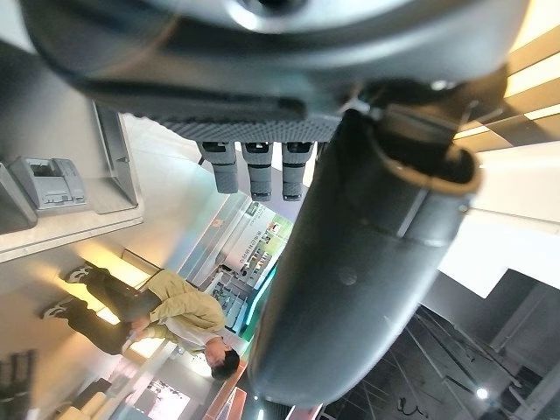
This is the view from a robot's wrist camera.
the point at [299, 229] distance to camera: 69mm
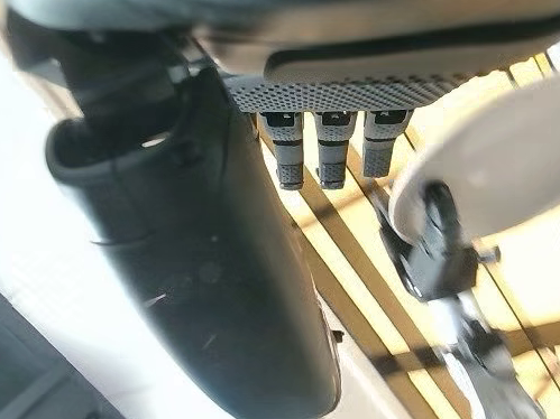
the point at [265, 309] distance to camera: 65mm
